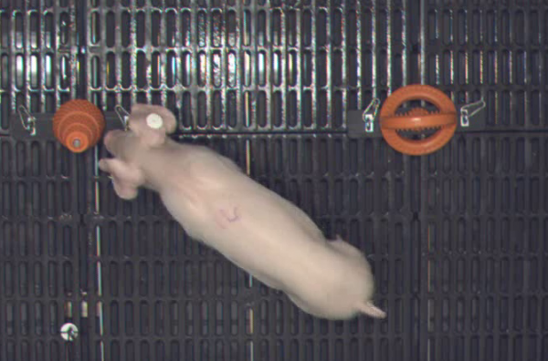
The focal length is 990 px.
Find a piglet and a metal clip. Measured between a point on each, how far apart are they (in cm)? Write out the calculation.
Piglet: pixel (238, 216), depth ≈ 191.5 cm
Metal clip: pixel (371, 115), depth ≈ 216.4 cm
Gap in the image plane ≈ 35.3 cm
Depth gap = 216.4 − 191.5 = 24.9 cm
Distance = √(gap in the image plane² + depth gap²) = √(35.3² + 24.9²) = 43.2 cm
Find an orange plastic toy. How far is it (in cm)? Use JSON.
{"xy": [418, 119], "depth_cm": 200.3}
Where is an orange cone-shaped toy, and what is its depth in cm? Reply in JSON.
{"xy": [79, 125], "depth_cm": 201.8}
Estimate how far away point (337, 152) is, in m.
2.18
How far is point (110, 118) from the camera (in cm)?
214.3
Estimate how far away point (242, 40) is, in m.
2.16
